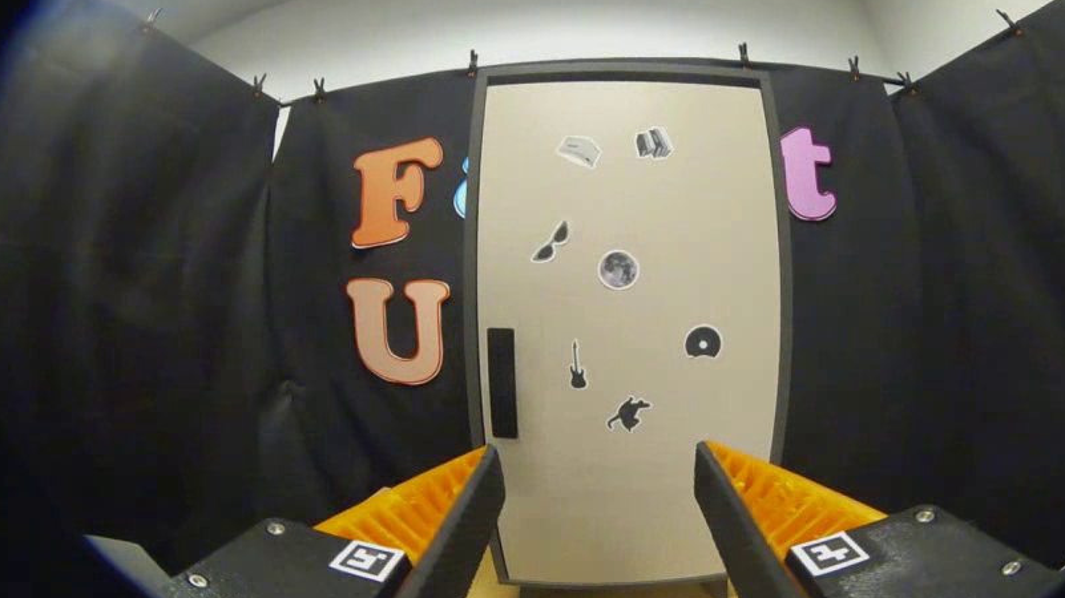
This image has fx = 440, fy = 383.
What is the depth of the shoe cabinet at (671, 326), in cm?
49.8
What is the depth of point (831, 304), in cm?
100.2
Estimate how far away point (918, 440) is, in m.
0.826
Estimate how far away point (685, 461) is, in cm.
46.1
